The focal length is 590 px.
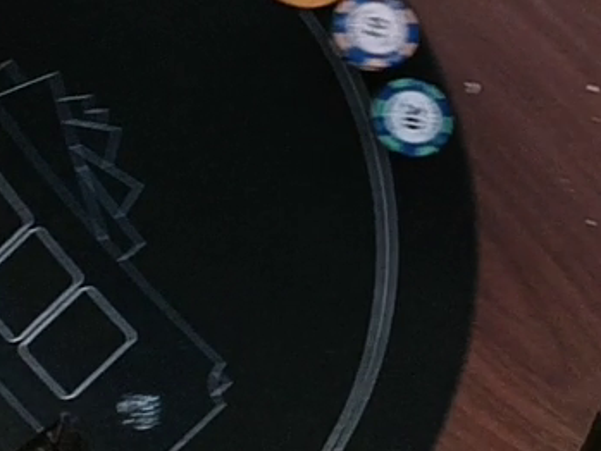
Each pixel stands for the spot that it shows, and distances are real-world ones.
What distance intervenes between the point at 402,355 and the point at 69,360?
0.157 m

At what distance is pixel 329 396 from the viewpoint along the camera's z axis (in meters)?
0.273

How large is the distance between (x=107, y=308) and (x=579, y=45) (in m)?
0.303

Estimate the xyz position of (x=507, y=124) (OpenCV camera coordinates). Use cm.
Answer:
(11.3, -5.4, 30.2)

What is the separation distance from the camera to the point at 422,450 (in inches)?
11.02

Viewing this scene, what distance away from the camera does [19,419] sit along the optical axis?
24.4 cm

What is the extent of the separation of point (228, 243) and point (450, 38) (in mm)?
161

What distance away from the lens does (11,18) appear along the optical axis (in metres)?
0.253

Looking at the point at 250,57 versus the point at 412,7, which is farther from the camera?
the point at 412,7

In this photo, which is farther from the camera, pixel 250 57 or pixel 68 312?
pixel 250 57

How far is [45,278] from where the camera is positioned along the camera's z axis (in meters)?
0.251

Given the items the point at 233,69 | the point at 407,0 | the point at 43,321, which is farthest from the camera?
the point at 407,0

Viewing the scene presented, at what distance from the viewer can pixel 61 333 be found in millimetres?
251

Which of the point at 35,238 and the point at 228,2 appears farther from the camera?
the point at 228,2

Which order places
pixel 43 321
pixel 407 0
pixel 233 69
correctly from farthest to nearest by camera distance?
pixel 407 0 → pixel 233 69 → pixel 43 321

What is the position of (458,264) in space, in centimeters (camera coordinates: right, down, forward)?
(8.0, 2.1, 29.0)

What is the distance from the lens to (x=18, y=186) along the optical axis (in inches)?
9.86

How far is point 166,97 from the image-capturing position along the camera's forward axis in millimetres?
266

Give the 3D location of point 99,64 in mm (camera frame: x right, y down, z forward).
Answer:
(-97, -75, 261)

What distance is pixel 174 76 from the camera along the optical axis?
0.879ft

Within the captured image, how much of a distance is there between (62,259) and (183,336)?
65mm

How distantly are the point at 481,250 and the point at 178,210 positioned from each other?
154 millimetres

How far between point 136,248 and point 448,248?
152 millimetres
